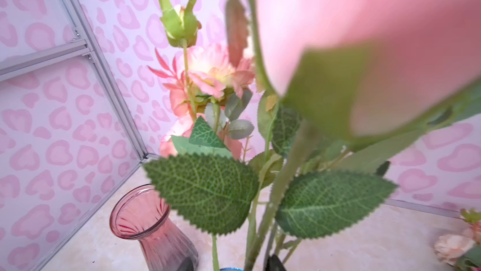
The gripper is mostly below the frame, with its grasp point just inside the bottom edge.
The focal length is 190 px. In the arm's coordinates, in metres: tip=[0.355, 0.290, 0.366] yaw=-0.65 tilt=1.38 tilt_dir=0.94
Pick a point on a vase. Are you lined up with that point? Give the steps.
Vase: pixel (139, 220)
Spot straight below the gripper: (226, 266)
Offset right in the image ≈ -0.181 m
Offset up in the image ≈ 0.164 m
Image right, in the arm's axes = (cos(yaw), sin(yaw)) = (cos(-0.65), sin(-0.65)) = (0.796, -0.605)
Image up, in the arm's axes = (-sin(yaw), cos(yaw)) = (0.605, 0.796)
Move = offset right · image right + offset up · image up = -0.181 · (0.796, -0.605) + 0.164 · (0.605, 0.796) = (-0.045, 0.240) m
Target = tip + move = (0.355, 0.290) + (-0.045, 0.240) = (0.310, 0.530) m
Distance to move = √((-0.045)² + 0.240²) = 0.244 m
Lined up (within 0.02 m)? 0.244 ≥ 0.02, so no
